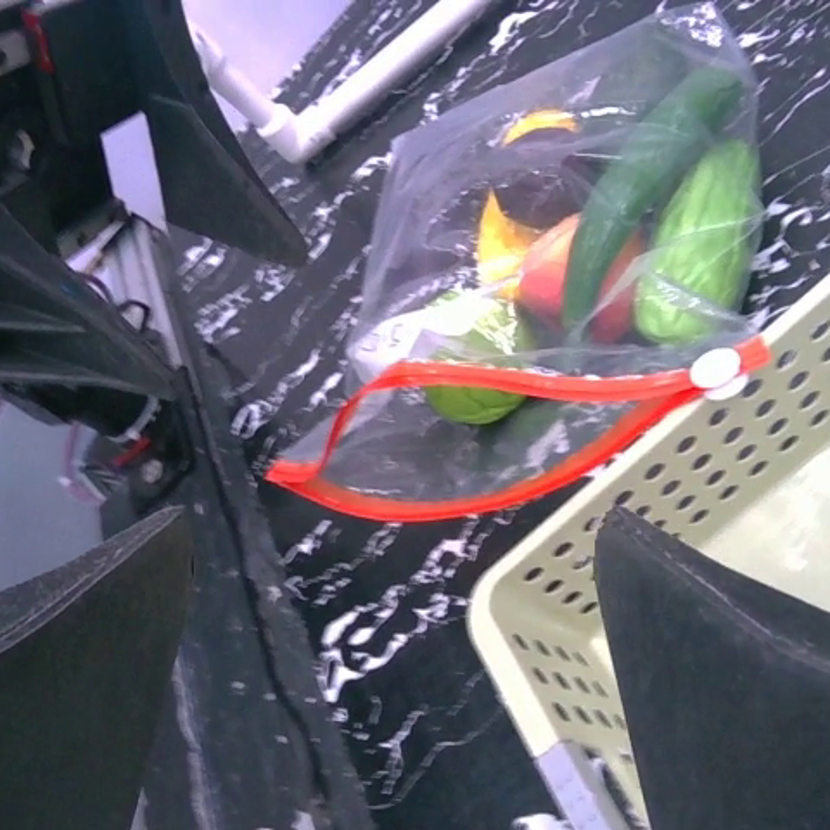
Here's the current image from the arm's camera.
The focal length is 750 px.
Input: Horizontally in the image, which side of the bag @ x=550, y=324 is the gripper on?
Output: Left
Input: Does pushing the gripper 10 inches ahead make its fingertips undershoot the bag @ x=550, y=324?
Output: Nope
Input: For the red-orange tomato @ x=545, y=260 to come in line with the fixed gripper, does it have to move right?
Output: Nope
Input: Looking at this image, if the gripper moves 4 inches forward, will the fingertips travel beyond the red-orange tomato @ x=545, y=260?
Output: Nope
